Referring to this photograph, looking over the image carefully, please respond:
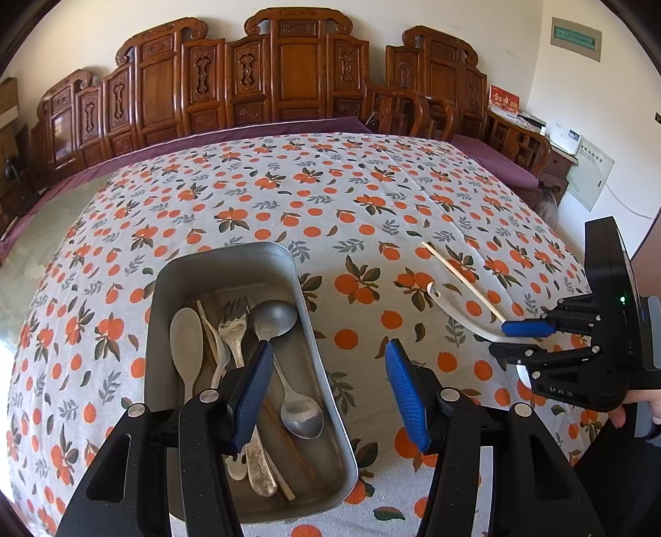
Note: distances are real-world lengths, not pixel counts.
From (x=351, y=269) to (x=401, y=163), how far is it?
13.66 inches

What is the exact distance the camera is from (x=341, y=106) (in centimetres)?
111.5

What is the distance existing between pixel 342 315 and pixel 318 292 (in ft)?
0.115

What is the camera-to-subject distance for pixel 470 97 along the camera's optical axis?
1.157 m

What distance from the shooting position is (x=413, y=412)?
3.01 inches

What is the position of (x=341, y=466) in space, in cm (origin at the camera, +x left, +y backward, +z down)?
(-0.8, -14.6, 14.0)

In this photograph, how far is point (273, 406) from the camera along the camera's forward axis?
175 mm

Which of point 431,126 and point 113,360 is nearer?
point 113,360

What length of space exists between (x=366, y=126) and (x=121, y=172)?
3.250 feet

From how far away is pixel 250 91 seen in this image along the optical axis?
3.221 ft

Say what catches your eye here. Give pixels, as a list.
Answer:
- tray [305, 314]

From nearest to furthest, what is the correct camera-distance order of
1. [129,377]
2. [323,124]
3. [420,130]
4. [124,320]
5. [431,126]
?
[129,377] → [124,320] → [420,130] → [431,126] → [323,124]

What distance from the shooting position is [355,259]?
0.962ft

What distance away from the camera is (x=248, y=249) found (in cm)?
22.4

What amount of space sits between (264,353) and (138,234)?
33.8cm

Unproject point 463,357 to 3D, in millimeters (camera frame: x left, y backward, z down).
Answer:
(-126, -212, 83)

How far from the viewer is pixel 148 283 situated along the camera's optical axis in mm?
249

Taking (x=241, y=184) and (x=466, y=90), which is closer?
(x=241, y=184)
